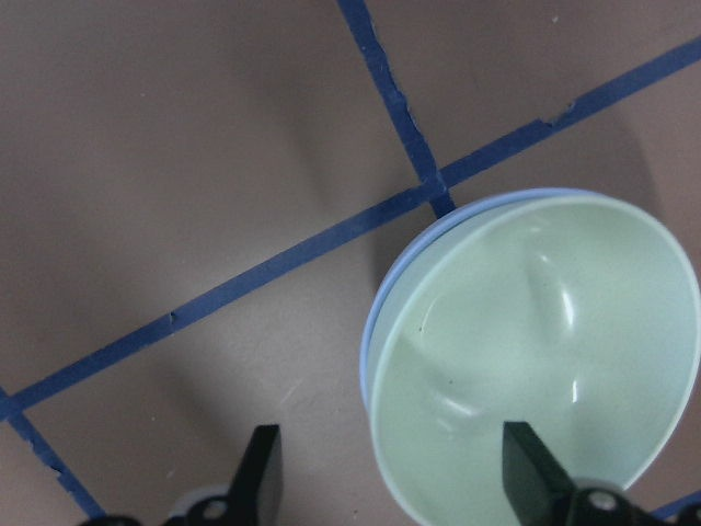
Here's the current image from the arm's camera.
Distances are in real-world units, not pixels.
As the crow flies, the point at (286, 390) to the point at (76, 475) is five inches.
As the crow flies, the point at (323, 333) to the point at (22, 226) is six inches.
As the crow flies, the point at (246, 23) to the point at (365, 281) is five inches.
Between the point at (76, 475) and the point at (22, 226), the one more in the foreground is the point at (22, 226).
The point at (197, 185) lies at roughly nine inches from the camera.
